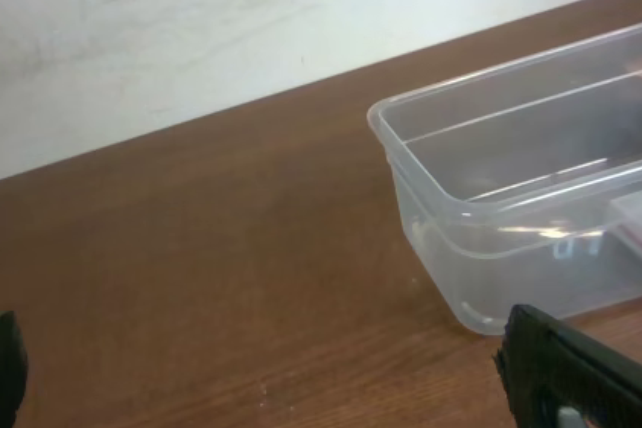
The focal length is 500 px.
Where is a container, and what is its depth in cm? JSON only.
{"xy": [525, 142], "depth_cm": 34.8}
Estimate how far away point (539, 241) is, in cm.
22.5
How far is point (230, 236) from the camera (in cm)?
40.7
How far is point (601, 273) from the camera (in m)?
0.25
